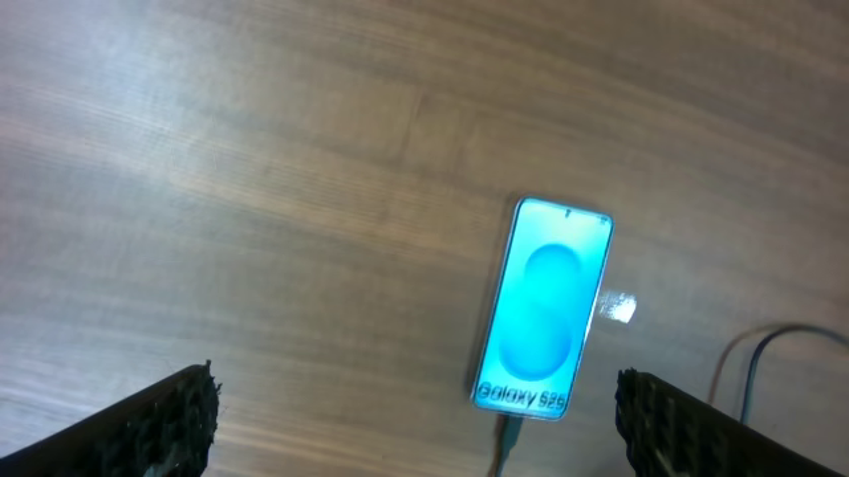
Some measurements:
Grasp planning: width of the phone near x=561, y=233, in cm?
6.9 centimeters
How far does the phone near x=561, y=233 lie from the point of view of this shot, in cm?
28.6 centimeters
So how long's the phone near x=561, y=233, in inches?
5.8 inches
